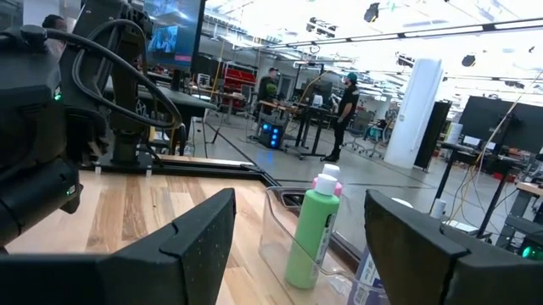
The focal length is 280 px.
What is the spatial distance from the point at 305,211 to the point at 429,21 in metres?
6.144

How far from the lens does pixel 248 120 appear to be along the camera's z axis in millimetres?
5621

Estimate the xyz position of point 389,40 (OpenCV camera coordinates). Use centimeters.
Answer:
(237.0, -228.4, 550.8)

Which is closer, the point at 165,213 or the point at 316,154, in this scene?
the point at 165,213

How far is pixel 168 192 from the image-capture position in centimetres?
60.8

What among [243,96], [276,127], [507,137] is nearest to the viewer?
[507,137]

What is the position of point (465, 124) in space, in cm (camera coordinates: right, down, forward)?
(219.5, -33.9, 310.6)

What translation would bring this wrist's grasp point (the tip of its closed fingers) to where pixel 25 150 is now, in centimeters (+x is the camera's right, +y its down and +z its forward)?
(-16.7, -2.1, 6.4)

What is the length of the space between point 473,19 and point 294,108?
3467 millimetres

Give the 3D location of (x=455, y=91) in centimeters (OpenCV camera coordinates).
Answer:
(359.3, -123.4, 536.7)

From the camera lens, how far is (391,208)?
0.279 feet

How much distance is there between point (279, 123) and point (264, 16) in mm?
2229

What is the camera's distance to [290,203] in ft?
1.686

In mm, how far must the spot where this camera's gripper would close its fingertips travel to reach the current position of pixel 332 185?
276

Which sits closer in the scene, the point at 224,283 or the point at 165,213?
the point at 224,283

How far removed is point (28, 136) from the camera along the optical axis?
169mm

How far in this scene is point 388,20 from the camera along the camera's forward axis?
17.593ft

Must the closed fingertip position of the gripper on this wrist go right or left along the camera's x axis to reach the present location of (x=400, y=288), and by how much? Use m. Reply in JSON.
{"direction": "right", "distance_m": 0.026}

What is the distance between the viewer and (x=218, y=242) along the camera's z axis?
83 millimetres

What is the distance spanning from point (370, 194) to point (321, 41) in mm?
6173

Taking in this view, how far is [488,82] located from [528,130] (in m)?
2.930

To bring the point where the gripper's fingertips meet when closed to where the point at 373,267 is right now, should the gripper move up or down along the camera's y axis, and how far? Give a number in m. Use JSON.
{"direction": "down", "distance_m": 0.124}

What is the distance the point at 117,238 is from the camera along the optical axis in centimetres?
41.6

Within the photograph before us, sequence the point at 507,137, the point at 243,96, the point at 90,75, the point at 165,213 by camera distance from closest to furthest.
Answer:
the point at 90,75 → the point at 165,213 → the point at 507,137 → the point at 243,96

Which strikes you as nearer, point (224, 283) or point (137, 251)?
point (137, 251)

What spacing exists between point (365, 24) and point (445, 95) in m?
2.145

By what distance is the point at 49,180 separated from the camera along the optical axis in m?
0.205
